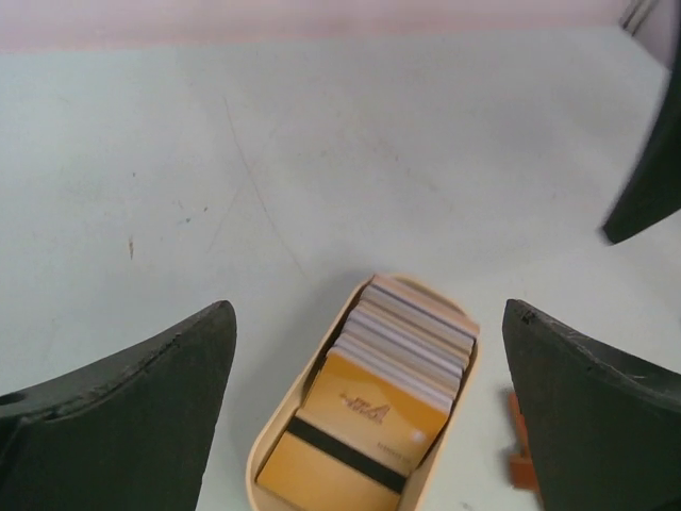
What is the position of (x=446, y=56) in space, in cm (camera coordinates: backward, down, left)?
(-59.9, -26.5, -14.2)

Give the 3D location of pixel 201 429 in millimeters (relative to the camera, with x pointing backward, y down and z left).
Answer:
(-122, 45, 36)

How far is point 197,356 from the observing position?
4.69 inches

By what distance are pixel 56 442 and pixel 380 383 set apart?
0.780 ft

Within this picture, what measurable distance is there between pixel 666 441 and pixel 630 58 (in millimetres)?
808

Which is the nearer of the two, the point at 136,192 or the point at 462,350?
the point at 462,350

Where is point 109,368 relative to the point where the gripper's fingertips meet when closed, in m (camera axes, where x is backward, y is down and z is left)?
(0.056, 0.004, 0.055)

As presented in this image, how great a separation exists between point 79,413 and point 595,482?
3.65 inches

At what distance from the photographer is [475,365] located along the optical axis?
31.3 centimetres

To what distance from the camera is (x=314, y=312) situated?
1.204 feet

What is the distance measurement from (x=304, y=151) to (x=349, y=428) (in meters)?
0.275

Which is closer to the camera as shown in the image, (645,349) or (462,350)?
(462,350)

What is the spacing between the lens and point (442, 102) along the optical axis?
0.542 meters

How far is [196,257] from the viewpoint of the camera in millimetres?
381

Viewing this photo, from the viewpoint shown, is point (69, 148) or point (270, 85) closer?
point (69, 148)

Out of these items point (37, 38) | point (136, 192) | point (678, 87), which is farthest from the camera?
point (37, 38)

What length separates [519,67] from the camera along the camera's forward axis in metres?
0.612

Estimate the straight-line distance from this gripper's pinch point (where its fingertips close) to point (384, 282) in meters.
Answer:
0.183

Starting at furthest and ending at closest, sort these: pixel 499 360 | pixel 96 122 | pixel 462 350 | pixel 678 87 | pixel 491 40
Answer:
1. pixel 491 40
2. pixel 96 122
3. pixel 499 360
4. pixel 462 350
5. pixel 678 87

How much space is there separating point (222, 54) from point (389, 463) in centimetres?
46.5

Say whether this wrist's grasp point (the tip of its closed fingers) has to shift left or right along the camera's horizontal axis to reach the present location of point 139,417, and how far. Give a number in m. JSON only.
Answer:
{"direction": "left", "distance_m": 0.048}

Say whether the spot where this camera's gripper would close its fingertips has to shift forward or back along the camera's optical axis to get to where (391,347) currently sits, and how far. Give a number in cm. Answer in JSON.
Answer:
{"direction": "forward", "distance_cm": 15.4}

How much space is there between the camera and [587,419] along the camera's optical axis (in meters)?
0.087

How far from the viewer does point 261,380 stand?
1.087 feet

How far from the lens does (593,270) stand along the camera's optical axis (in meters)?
0.428

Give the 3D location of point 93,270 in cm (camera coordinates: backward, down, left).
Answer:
(-36.3, 1.2, 18.8)

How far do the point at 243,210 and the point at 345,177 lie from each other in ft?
0.347
